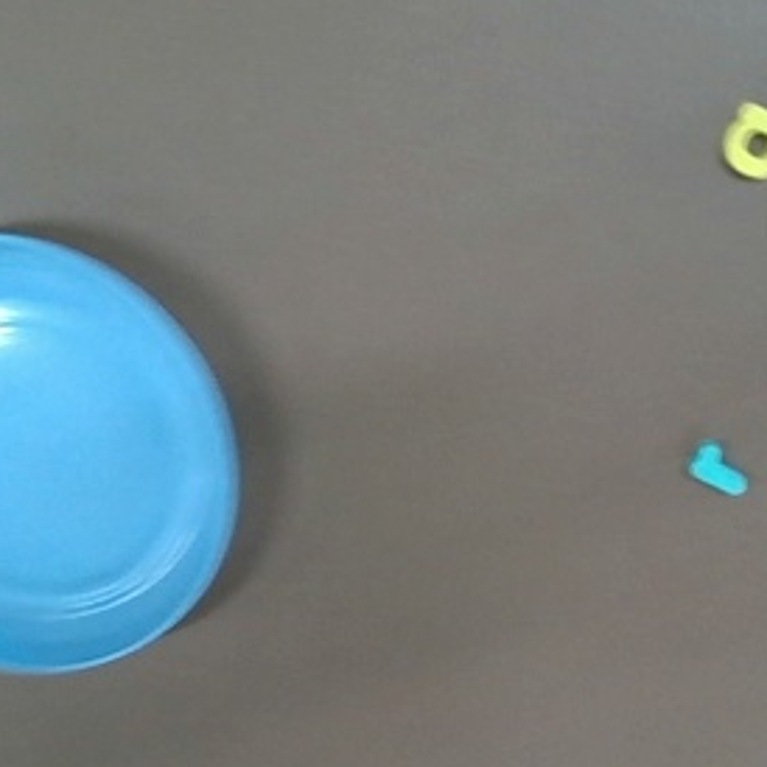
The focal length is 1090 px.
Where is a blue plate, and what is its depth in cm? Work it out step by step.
Pixel: (9, 449)
Opposite edges: (6, 236), (6, 670)
Span in pixels = 670 - 236 = 434 px
True span ≈ 19.7 cm
Depth = focal length × true span / span in pixels = 1090 × 19.7 / 434 = 49.5 cm
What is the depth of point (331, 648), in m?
0.520
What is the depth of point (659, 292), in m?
0.458
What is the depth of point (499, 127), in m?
0.439
